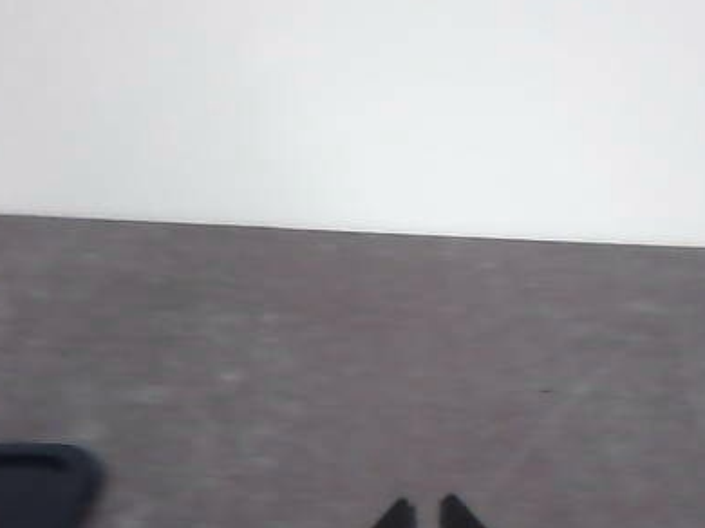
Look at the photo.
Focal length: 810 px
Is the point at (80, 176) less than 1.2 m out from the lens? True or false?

True.

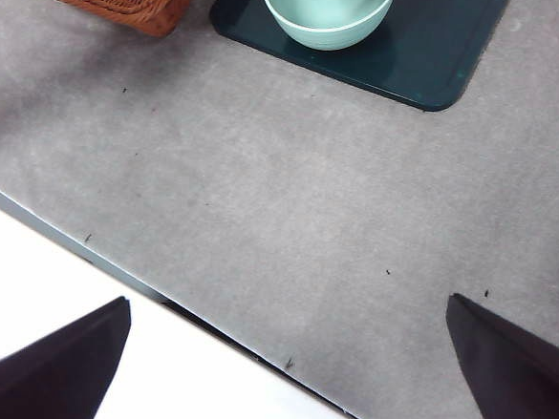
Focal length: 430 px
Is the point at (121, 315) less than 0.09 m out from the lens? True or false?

False.

